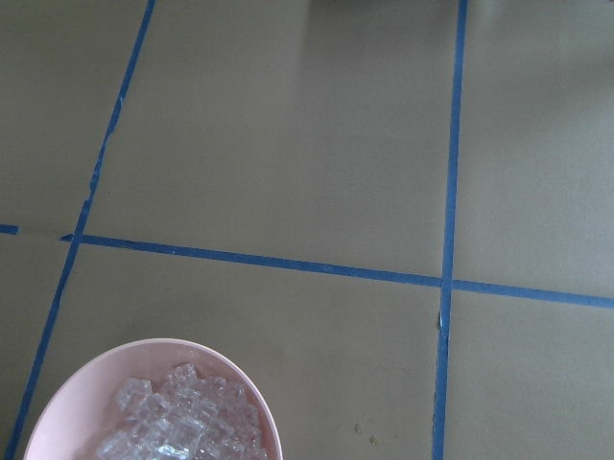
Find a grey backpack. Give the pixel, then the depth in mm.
no grey backpack in this image
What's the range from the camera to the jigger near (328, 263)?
no jigger in view
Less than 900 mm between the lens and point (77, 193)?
yes
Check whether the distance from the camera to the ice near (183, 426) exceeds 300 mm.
yes
